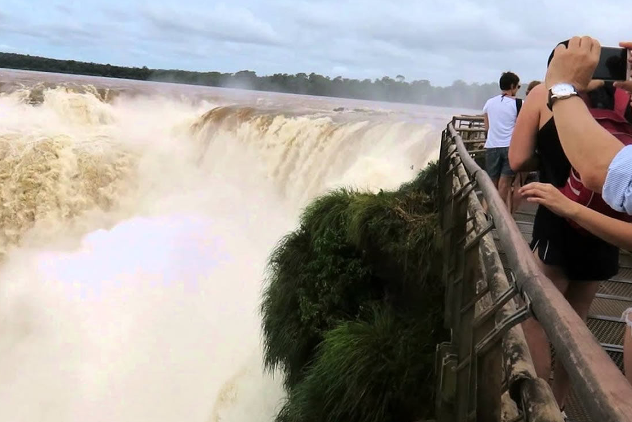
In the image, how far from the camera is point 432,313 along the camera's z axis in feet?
17.4

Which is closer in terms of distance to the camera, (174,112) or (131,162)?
(131,162)

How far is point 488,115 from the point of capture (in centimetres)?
542

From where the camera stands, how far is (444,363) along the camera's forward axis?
211 centimetres

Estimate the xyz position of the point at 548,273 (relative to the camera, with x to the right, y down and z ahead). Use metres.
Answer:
(1.04, 0.28, 2.41)

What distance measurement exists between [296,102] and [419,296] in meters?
33.5

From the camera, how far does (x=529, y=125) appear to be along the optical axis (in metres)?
2.36

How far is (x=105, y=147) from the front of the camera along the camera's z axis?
17313 millimetres

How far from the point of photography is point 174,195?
1665 centimetres

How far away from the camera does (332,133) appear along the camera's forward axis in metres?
14.6

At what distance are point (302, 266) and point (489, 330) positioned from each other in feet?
18.2

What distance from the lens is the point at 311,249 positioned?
7.33m

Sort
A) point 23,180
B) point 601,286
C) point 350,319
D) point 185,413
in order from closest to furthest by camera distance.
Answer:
1. point 601,286
2. point 350,319
3. point 185,413
4. point 23,180

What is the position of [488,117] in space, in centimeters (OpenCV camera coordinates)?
(176, -96, 545)

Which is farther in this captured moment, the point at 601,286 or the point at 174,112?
the point at 174,112

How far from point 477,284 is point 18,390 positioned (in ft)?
38.0

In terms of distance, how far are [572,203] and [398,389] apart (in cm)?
325

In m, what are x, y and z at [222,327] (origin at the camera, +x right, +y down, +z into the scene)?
(-1.91, 2.38, 10.86)

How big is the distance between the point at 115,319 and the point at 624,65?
1189 centimetres

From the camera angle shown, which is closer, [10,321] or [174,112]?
[10,321]

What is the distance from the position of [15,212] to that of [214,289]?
24.0 ft

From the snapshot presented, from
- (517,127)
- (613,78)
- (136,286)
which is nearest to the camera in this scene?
(613,78)

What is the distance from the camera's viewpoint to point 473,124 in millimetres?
12607
